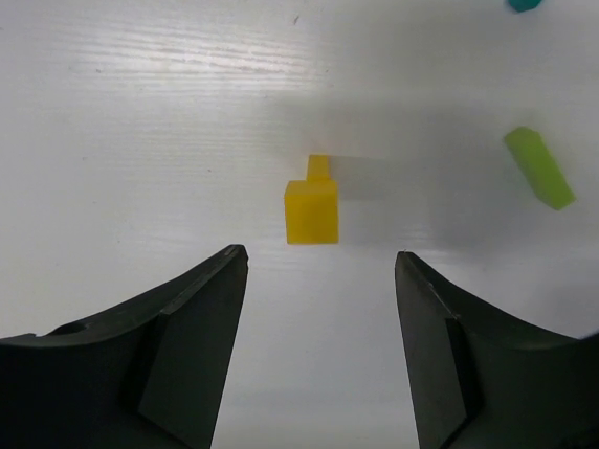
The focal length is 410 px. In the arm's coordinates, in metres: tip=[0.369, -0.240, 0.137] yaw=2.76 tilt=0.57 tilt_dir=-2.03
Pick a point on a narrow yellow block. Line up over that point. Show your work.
Narrow yellow block: pixel (310, 201)
Going straight down, the gripper lands at: (318, 216)
Offset right in the image: about -0.003 m
Offset up in the image: about 0.007 m
Image right, in the arm's axes = (cos(yaw), sin(yaw)) = (cos(2.76), sin(2.76)) = (-0.928, 0.372)
Image up, in the arm's axes = (-sin(yaw), cos(yaw)) = (-0.372, -0.928)
Move = offset right * image right + offset up * image up = -0.003 * (-0.928, 0.372) + 0.007 * (-0.372, -0.928) = (0.000, -0.008) m
New position = tip + move = (0.369, -0.240) + (0.000, -0.008) = (0.369, -0.248) m
Distance to move = sqrt(0.000^2 + (-0.008)^2) = 0.008 m
Lined up to begin with (within 0.02 m)? 0.008 < 0.02, so yes
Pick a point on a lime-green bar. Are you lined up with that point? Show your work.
Lime-green bar: pixel (536, 162)
Going straight down, the gripper lands at: (318, 216)
Offset right in the image: about 0.126 m
Offset up in the image: about 0.017 m
Image right, in the arm's axes = (cos(yaw), sin(yaw)) = (cos(2.76), sin(2.76)) = (-0.928, 0.372)
Image up, in the arm's axes = (-sin(yaw), cos(yaw)) = (-0.372, -0.928)
Move = offset right * image right + offset up * image up = 0.126 * (-0.928, 0.372) + 0.017 * (-0.372, -0.928) = (-0.123, 0.031) m
New position = tip + move = (0.369, -0.240) + (-0.123, 0.031) = (0.246, -0.209) m
Distance to move = sqrt((-0.123)^2 + 0.031^2) = 0.127 m
Lined up (within 0.02 m)? 0.127 >= 0.02, so no
